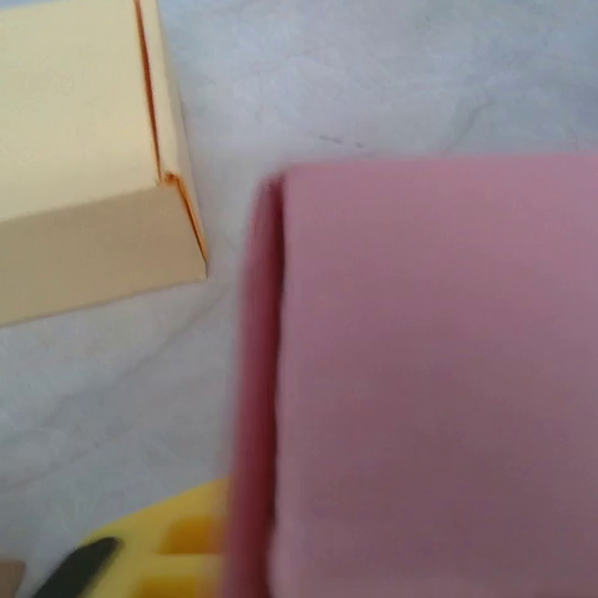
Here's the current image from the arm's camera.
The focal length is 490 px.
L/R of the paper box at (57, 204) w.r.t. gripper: Left
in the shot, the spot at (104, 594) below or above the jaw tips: Below
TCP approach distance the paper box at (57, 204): 6 cm
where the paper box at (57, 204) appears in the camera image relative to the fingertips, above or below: Above
